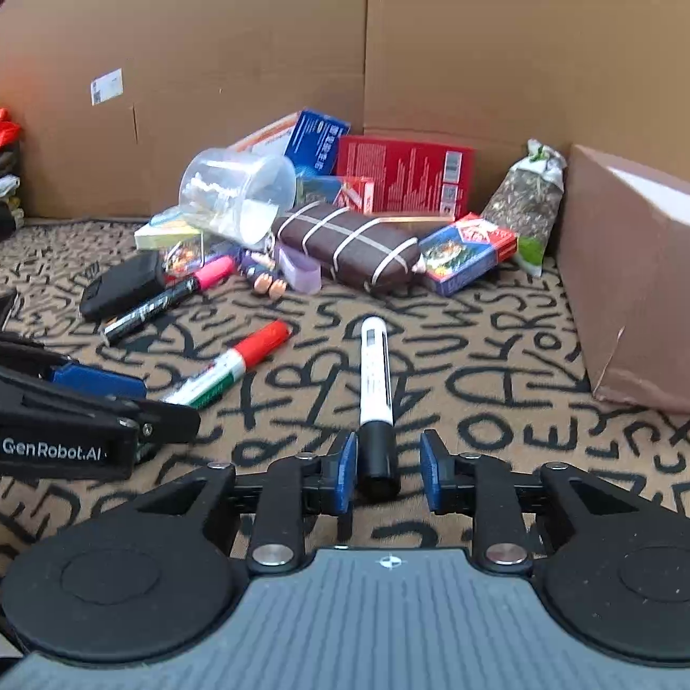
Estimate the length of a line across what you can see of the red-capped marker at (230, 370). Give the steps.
Physical size: about 1.8 cm
Opposite edges: (219, 355), (239, 381)
Size in pixels = sqrt((239 - 219)^2 + (381 - 355)^2) = 33 px
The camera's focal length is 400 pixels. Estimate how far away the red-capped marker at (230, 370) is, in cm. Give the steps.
Distance from the camera = focal length * physical size / size in pixels = 400 * 1.8 / 33 = 21.8 cm
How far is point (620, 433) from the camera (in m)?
0.197
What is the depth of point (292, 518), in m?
0.068
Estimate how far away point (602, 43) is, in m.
0.275
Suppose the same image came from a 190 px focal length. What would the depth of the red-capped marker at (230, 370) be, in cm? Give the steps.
Distance from the camera = focal length * physical size / size in pixels = 190 * 1.8 / 33 = 10.4 cm
